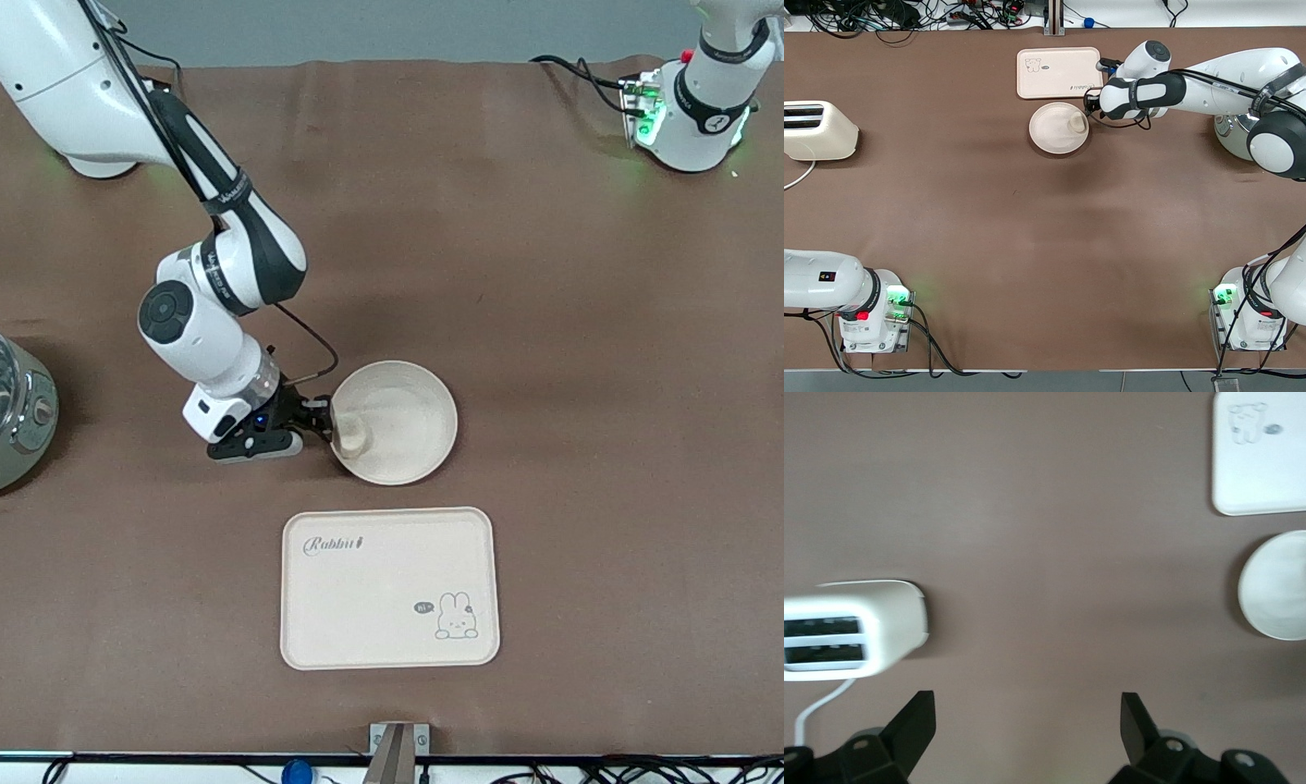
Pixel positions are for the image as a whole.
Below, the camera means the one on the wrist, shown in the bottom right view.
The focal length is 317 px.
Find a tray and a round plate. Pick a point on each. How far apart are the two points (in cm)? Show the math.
Tray: pixel (1257, 466), depth ≈ 54.9 cm
Round plate: pixel (1276, 597), depth ≈ 58.9 cm
Gap across the image ≈ 24.0 cm
Depth gap = 58.9 - 54.9 = 4.0 cm
Straight-line distance = √(gap across the image² + depth gap²) = √(24.0² + 4.0²) = 24.3 cm
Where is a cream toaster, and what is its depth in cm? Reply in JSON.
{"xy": [858, 629], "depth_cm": 48.1}
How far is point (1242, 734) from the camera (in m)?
0.64
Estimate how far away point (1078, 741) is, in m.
0.65
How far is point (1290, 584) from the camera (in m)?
0.58
